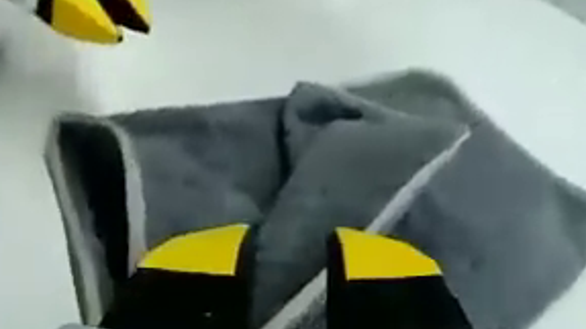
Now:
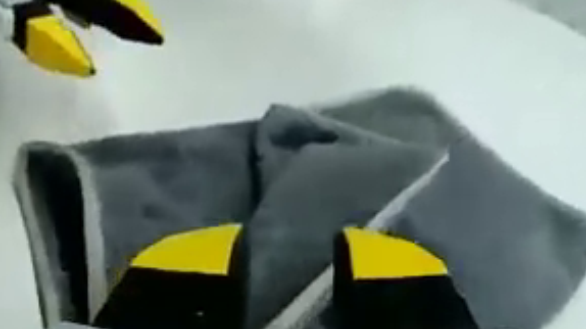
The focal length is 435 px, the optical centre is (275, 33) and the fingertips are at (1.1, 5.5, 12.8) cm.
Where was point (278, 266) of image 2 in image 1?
[312, 233]
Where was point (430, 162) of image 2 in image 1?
[451, 139]
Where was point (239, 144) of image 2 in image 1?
[268, 119]
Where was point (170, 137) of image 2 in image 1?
[199, 112]
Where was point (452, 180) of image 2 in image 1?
[470, 159]
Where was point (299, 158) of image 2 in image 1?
[325, 134]
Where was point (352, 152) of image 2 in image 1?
[376, 129]
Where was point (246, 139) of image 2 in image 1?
[274, 115]
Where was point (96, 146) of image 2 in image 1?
[129, 118]
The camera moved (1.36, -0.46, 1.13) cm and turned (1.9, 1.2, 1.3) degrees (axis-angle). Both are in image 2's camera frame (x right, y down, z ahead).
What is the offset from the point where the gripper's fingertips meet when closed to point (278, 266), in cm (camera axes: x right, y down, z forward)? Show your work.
In image 1: (312, 233)
Lens distortion: too large to triangulate
Depth by eye ≈ 17.4 cm
Right of the camera ≈ 0.2 cm
Down from the camera ≈ 10.4 cm
From the fingertips = (right, down, depth) - fingertips = (0.2, 10.4, 17.4) - (1.1, 5.5, 12.8) = (-0.9, 4.9, 4.6) cm
If I closed now, would that point be between the fingertips? no
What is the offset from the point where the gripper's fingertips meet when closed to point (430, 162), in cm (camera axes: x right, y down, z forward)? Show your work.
In image 1: (451, 139)
Lens distortion: too large to triangulate
Depth by eye ≈ 23.9 cm
Right of the camera ≈ 9.3 cm
Down from the camera ≈ 7.6 cm
From the fingertips = (right, down, depth) - fingertips = (9.3, 7.6, 23.9) - (1.1, 5.5, 12.8) = (8.2, 2.1, 11.1) cm
If I closed now, would that point be between the fingertips? no
